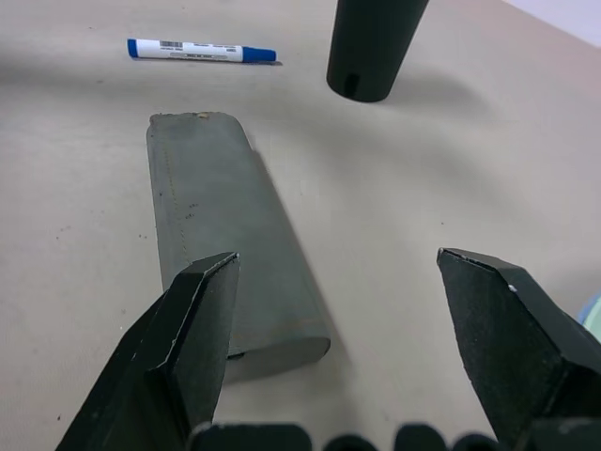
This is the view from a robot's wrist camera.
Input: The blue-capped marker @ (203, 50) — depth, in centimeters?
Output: The blue-capped marker @ (203, 50) sits about 31.7 cm away.
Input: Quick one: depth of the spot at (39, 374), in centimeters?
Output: Around 13.6 cm.
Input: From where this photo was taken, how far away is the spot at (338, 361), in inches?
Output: It's about 6.3 in away.
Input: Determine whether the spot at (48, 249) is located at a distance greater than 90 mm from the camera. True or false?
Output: true
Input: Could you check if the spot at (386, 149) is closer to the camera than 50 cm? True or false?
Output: true
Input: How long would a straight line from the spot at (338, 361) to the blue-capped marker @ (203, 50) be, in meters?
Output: It's about 0.280 m.
